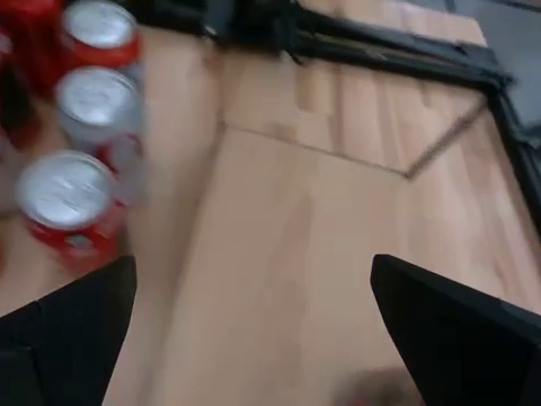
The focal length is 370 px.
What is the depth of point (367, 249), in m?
0.332
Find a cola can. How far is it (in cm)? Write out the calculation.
Pixel: (99, 103)
Opposite edges: (68, 138), (142, 135)
Size in pixels = √((142 - 68)² + (138 - 135)²) = 74 px
Actual size ≈ 5.3 cm
Distance from the camera = focal length · actual size / size in pixels = 370 · 5.3 / 74 = 26.5 cm
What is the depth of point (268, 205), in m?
0.335
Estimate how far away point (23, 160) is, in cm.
36.4
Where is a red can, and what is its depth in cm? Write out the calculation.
Pixel: (103, 38)
Opposite edges: (64, 42), (140, 42)
Size in pixels = 140 - 64 = 76 px
Actual size ≈ 6.1 cm
Distance from the camera = focal length · actual size / size in pixels = 370 · 6.1 / 76 = 29.7 cm
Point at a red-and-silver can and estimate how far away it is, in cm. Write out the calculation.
Pixel: (74, 214)
Opposite edges: (28, 229), (114, 196)
Size in pixels = √((114 - 28)² + (229 - 196)²) = 92 px
Actual size ≈ 5.5 cm
Distance from the camera = focal length · actual size / size in pixels = 370 · 5.5 / 92 = 22.1 cm
